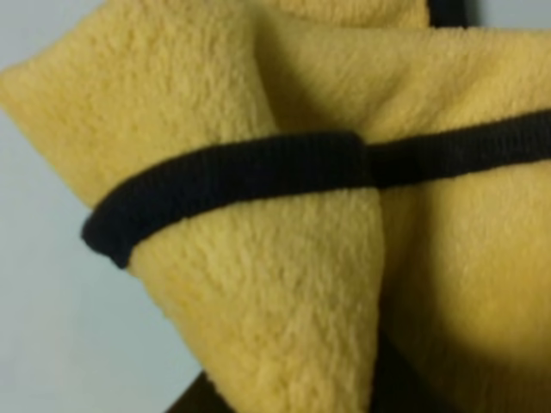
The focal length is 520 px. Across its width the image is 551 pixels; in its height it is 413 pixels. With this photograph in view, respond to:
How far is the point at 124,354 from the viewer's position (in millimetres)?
166

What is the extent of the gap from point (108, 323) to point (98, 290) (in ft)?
0.035

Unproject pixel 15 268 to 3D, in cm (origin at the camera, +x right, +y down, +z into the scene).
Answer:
(-8.5, 2.1, 17.3)

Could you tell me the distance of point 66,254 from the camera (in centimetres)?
16.9

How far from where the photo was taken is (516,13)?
13.3 centimetres

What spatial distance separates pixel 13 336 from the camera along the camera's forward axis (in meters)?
0.175

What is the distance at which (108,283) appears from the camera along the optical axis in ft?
0.543

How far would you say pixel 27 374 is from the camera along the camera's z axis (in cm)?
17.5

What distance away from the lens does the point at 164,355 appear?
163 mm

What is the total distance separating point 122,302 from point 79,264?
1.9 cm

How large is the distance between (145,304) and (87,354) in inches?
1.04

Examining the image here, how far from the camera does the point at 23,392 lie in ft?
0.575

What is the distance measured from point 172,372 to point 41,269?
5.4 cm

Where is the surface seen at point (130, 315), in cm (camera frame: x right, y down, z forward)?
(-4.5, 3.5, 16.4)

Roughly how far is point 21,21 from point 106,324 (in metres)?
0.100

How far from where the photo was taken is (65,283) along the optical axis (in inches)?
6.67

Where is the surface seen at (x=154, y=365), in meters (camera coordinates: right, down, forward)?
(-0.037, 0.050, 0.163)
